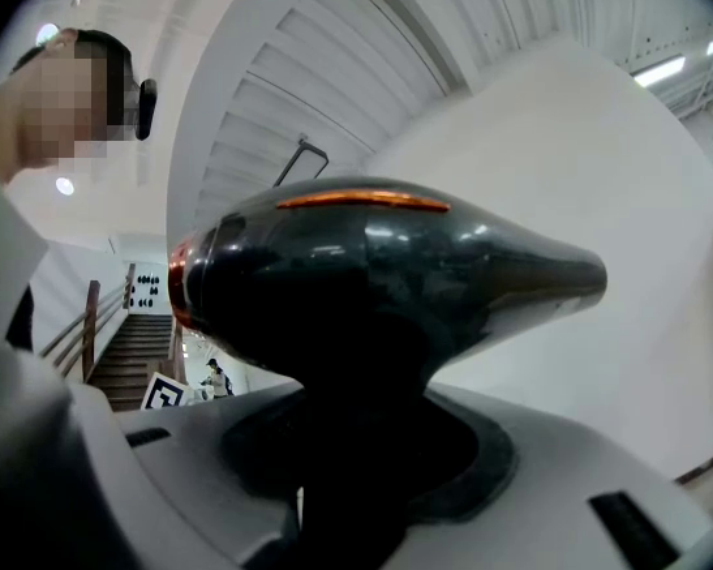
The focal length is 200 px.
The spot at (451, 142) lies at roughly 39.6 in from the camera.
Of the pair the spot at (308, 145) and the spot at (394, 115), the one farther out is the spot at (394, 115).
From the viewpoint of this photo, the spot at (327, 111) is 42.1 in away.
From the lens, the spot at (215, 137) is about 38.2 in away.
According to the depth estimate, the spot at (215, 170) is 47.0 in from the camera.
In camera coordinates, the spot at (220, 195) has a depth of 55.5 in.
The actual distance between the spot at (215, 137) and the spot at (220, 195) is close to 20.9 in.
